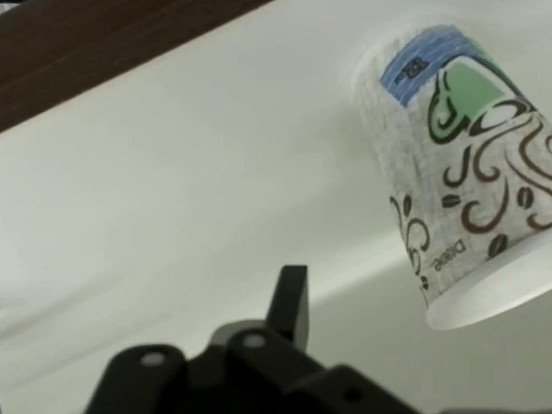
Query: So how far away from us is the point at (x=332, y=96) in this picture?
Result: About 260 mm.
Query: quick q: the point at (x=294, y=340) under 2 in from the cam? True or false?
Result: False.
